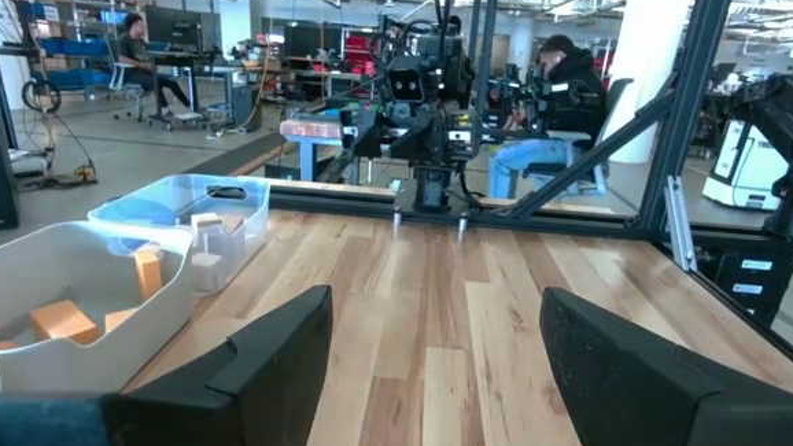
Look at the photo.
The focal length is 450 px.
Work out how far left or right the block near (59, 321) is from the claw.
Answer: left: 292 mm
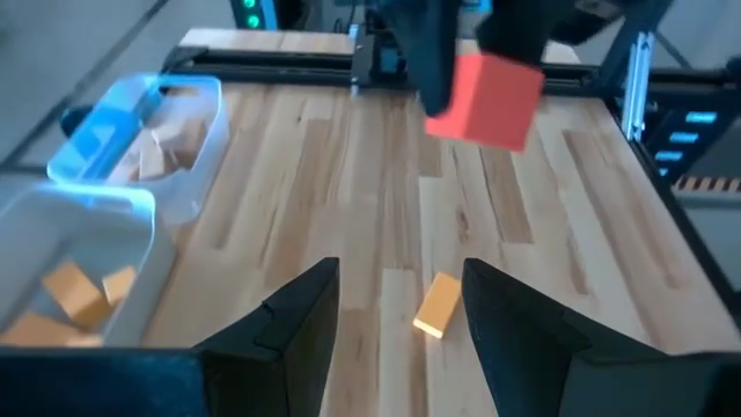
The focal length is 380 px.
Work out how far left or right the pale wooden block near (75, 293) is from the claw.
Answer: left: 292 mm
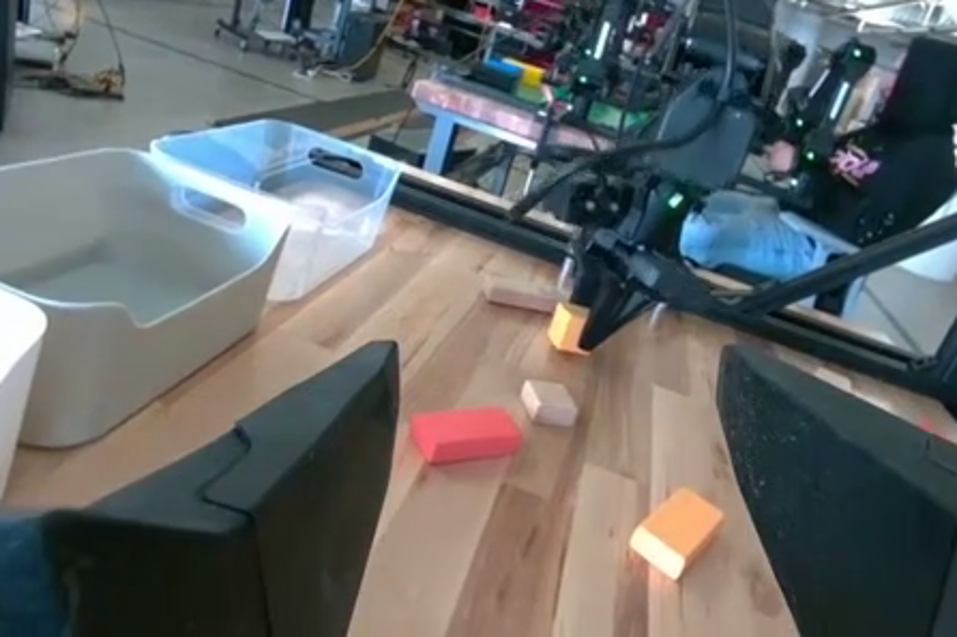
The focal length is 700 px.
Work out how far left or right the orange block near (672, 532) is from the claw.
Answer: right: 76 mm
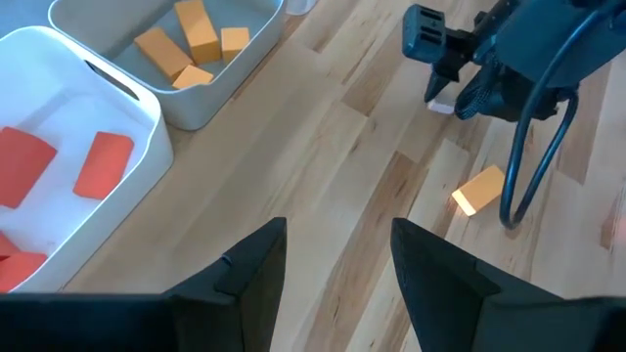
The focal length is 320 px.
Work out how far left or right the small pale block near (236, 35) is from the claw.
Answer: left: 95 mm
